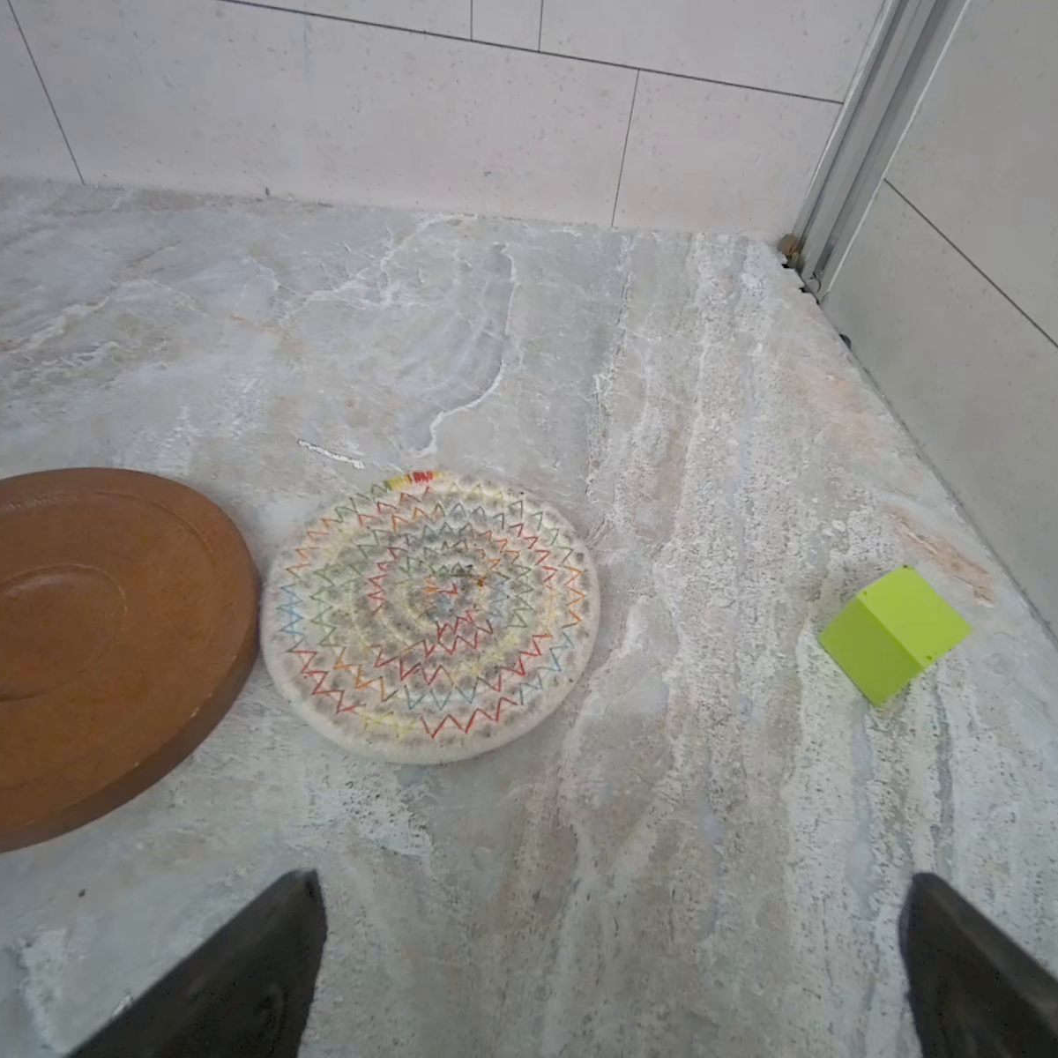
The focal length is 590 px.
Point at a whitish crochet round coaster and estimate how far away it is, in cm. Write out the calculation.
Location: (429, 597)
Opposite edges: (265, 581), (589, 655)
Span in the image = √((589 - 265)² + (655 - 581)²) = 332 px
Actual span ≈ 10.7 cm
Depth = focal length × actual span / span in the image = 590 × 10.7 / 332 = 19.0 cm
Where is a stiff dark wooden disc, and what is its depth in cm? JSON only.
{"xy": [18, 655], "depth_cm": 16.5}
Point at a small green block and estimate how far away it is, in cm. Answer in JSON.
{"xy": [900, 626], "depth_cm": 19.6}
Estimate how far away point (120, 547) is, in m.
0.185
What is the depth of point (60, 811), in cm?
14.2
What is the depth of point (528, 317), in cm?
30.8
